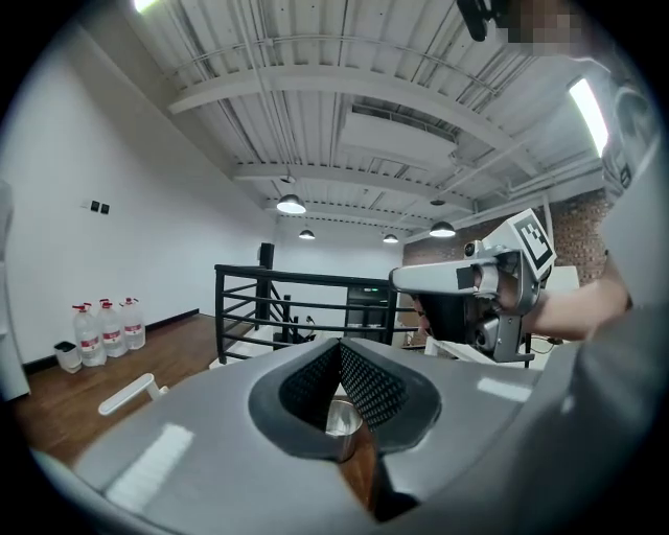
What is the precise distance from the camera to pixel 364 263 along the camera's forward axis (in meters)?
6.36

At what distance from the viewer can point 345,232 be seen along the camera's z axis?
630.0cm

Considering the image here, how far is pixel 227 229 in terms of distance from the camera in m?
2.89

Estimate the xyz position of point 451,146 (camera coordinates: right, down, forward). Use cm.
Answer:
(147.2, -147.8, 144.0)

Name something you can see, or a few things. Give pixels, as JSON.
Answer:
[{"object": "trash can", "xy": [342, 418]}, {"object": "white handle", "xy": [129, 394]}]

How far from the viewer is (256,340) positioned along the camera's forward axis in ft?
3.73

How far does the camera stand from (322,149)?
7.660 feet

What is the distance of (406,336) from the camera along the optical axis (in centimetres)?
580.6

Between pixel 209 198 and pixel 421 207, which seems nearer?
pixel 209 198

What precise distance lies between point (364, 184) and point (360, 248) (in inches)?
144.01

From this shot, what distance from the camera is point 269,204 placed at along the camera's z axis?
453.1 centimetres

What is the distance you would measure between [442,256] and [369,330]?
4426 mm

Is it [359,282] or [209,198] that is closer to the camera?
[359,282]

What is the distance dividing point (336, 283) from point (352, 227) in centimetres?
547.5

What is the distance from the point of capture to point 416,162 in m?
1.93

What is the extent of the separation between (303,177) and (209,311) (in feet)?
10.50

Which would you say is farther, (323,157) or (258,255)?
(323,157)

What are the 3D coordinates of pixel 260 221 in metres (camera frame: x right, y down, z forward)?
(-2.230, -1.301, 4.456)
